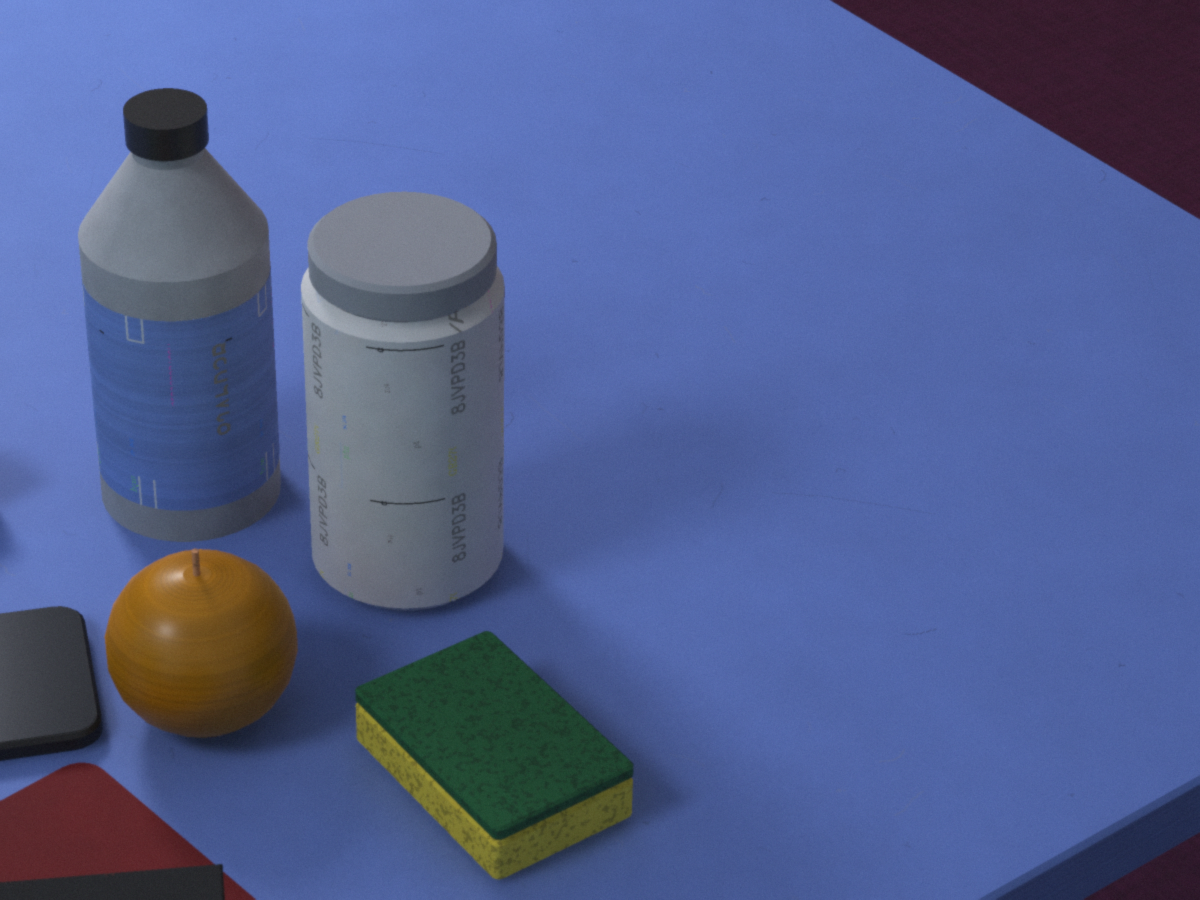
Question: Is the point at x=298, y=362 set back farther from the camera than the sponge at pixel x=494, y=753?
a: No
b: Yes
Answer: b

Question: How far is the point at x=232, y=333 from me, looking through this camera?
a: 1.11 m
b: 2.06 m
Answer: a

Question: Between the point at x=472, y=418 and the point at x=950, y=308, how much farther out is the latter?
a: 0.05 m
b: 0.02 m
c: 0.22 m
d: 0.10 m
Answer: c

